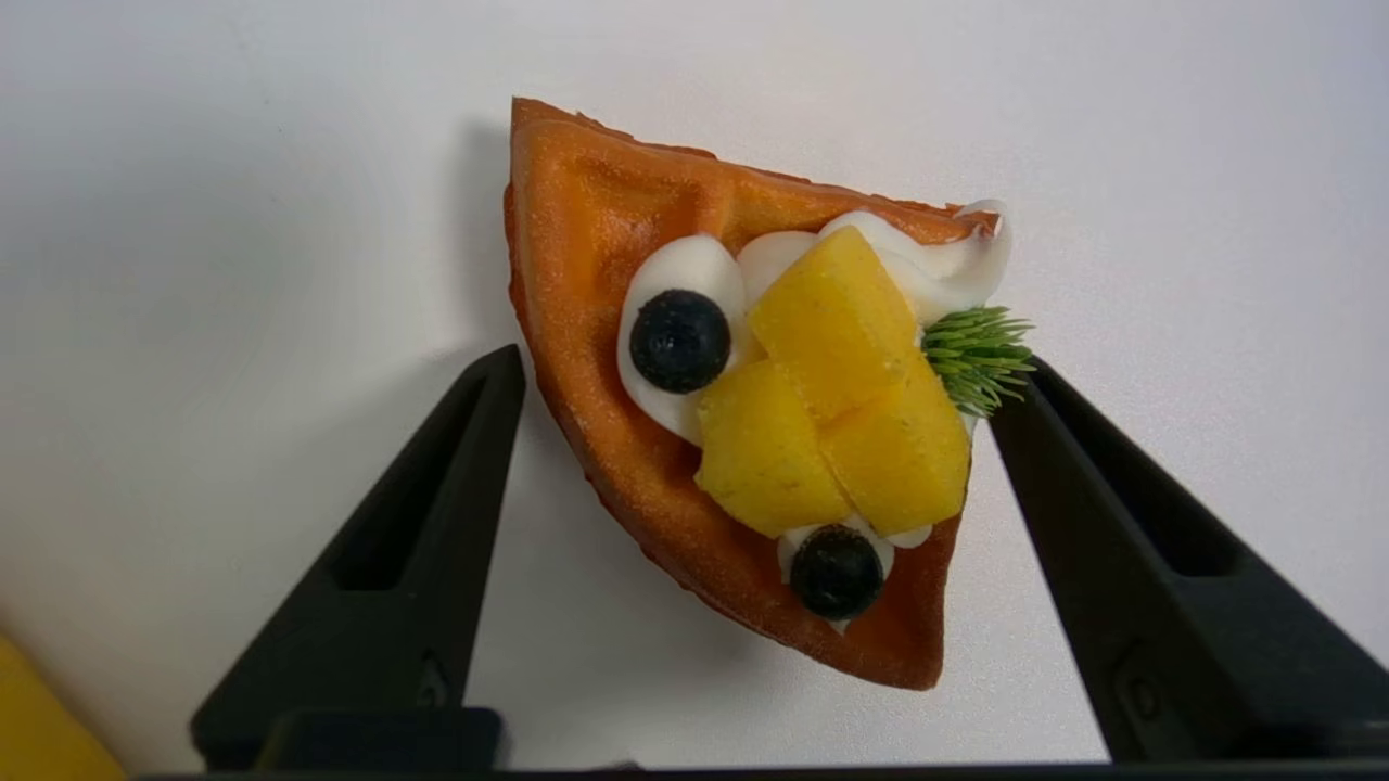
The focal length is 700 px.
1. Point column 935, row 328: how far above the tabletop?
It's 4.4 cm up.
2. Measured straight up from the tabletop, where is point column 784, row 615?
It's 3.7 cm up.
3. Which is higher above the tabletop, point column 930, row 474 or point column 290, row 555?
It's point column 930, row 474.
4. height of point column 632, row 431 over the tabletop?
It's 3.6 cm up.
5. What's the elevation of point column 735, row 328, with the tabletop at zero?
Its height is 4.6 cm.
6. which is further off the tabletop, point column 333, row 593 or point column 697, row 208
Point column 333, row 593 is higher.
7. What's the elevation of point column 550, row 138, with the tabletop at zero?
It's 3.4 cm up.
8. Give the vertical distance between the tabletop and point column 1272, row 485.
It's 0.0 cm up.
